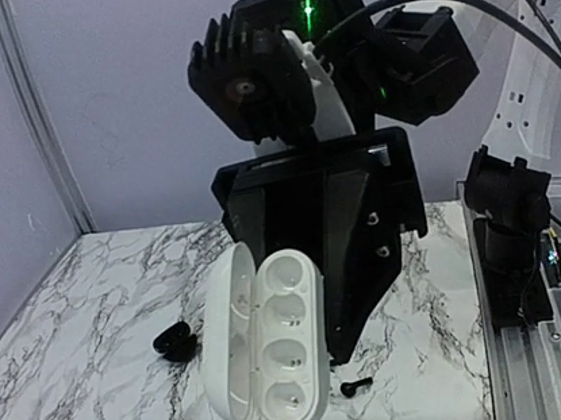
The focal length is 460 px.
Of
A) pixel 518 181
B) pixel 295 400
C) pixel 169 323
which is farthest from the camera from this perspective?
pixel 169 323

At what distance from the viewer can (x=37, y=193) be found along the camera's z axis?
2.616 feet

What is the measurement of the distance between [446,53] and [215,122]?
501 mm

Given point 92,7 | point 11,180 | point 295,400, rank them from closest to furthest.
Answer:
point 295,400 < point 92,7 < point 11,180

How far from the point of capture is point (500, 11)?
28.5 cm

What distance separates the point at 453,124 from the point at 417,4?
362 mm

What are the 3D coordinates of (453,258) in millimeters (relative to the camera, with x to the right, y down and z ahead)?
(214, 59, 535)

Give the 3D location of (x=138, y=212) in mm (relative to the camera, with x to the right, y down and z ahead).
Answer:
(-279, 2, 872)

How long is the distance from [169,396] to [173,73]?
19.21 inches

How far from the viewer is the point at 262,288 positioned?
167 mm

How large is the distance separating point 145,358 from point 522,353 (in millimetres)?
427

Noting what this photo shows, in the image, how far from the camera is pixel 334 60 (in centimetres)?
24.6

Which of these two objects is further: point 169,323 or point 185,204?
point 185,204

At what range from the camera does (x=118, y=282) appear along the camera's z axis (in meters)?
0.68

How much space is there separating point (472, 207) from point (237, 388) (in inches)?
15.03

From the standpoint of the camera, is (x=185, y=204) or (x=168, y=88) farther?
(x=185, y=204)

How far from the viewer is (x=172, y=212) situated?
2.788ft

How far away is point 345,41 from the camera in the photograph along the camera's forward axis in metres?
0.25

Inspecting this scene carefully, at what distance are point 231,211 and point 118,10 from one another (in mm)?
610

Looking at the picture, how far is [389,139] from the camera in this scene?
20.6 centimetres

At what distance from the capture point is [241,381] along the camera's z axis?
0.14 meters

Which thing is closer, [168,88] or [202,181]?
[168,88]

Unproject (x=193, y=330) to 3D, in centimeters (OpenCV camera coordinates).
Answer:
(-10.8, 14.5, 54.1)
